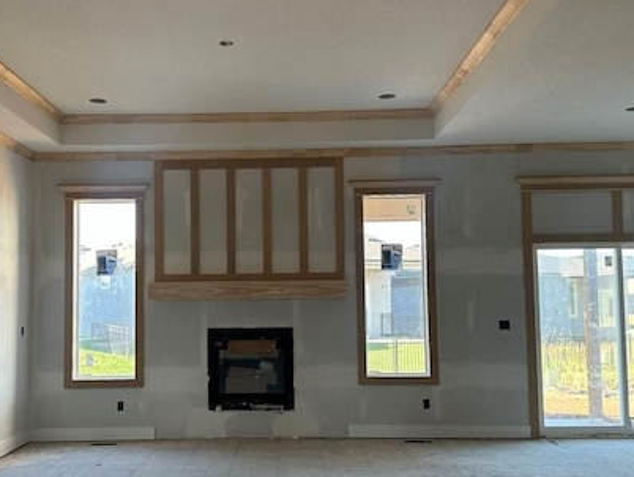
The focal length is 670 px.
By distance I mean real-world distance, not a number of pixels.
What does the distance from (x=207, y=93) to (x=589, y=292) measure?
4.50m

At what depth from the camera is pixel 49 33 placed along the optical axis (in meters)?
4.56

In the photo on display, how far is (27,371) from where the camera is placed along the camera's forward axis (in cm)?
684

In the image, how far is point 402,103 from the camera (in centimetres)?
657

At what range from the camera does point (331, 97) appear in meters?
6.25

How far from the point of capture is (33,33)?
4.54 metres

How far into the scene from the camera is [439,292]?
7.24 metres

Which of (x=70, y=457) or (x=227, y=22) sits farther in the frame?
(x=70, y=457)

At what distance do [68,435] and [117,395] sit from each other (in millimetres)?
651

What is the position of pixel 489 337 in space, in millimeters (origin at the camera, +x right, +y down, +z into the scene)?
(1807, 1042, 7219)

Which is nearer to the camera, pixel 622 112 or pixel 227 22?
pixel 227 22

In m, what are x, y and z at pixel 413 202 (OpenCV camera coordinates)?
(1.04, -0.38, 7.40)

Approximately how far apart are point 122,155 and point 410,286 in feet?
11.2

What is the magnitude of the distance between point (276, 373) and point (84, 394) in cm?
205

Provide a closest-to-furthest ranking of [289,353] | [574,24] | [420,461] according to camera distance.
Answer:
[574,24], [420,461], [289,353]

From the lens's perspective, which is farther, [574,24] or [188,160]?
[188,160]

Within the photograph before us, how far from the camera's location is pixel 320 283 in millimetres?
7056

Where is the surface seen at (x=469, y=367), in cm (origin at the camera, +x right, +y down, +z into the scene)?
(159, 135, 717)

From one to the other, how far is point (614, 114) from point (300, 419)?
13.8ft

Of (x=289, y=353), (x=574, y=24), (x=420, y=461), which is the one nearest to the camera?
(x=574, y=24)

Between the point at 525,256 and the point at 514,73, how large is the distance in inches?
112

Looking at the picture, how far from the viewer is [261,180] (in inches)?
285

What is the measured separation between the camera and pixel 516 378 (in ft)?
23.6
